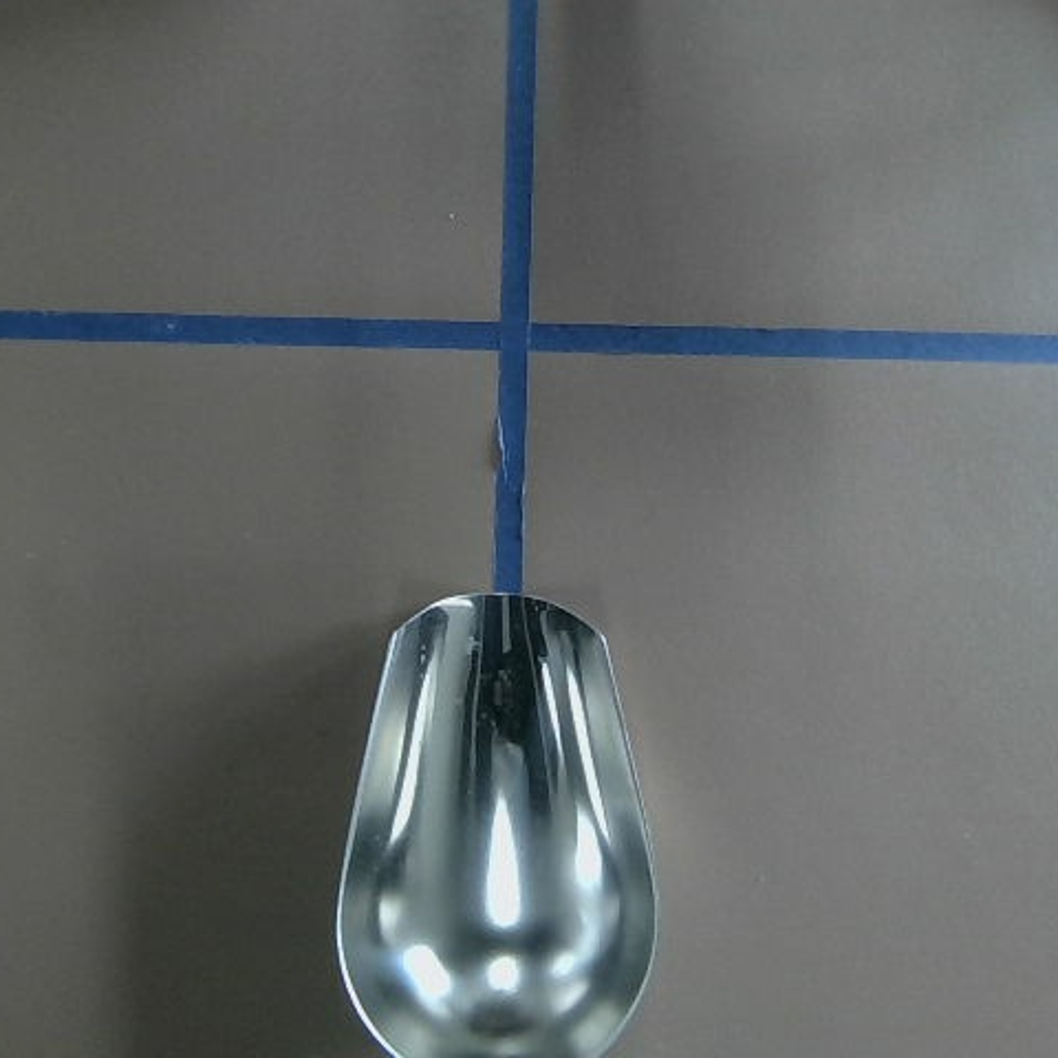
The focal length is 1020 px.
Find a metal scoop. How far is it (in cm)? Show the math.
Pixel: (497, 904)
Endpoints: (351, 826), (644, 826)
Size in pixels = 644 - 351 = 293 px
Physical size ~ 9.2 cm
Depth = focal length * physical size / size in pixels = 1020 * 9.2 / 293 = 32.0 cm
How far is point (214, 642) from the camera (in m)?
0.348
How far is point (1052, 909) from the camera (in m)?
0.351
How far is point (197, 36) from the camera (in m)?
0.353
